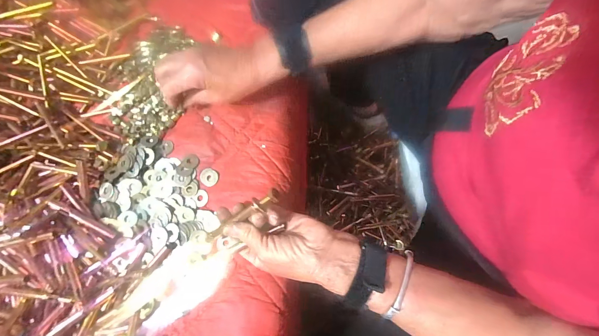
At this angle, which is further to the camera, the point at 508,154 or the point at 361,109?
the point at 361,109

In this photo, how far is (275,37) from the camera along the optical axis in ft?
1.079

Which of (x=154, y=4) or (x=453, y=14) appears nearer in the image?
(x=453, y=14)

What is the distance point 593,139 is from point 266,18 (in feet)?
0.991

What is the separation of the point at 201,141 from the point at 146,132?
3.32 inches

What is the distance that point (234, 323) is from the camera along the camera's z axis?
0.337 m

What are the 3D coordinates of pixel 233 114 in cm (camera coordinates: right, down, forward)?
(-9.0, -7.3, 39.7)

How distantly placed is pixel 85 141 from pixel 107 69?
117 mm

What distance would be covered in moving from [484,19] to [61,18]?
1.884 feet

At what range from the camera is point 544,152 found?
8.72 inches

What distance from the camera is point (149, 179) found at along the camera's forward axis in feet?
1.266

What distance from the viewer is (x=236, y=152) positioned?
389 millimetres

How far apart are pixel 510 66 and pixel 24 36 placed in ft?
2.080

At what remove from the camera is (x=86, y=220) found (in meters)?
0.361

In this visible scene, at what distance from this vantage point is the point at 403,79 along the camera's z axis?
1.438 ft

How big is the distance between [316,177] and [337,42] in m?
0.408

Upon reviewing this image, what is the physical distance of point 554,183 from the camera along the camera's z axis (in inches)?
8.54

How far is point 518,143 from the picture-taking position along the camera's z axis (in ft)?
0.791

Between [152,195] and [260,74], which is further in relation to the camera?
[152,195]

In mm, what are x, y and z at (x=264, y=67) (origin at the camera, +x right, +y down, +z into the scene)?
(-41, -117, 337)

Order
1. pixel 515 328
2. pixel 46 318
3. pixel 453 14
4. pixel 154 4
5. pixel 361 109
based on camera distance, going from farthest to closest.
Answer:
pixel 361 109
pixel 154 4
pixel 46 318
pixel 453 14
pixel 515 328

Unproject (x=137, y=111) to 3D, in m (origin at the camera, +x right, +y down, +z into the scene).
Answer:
(-0.232, -0.080, 0.414)

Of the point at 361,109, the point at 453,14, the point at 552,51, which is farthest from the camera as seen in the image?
the point at 361,109
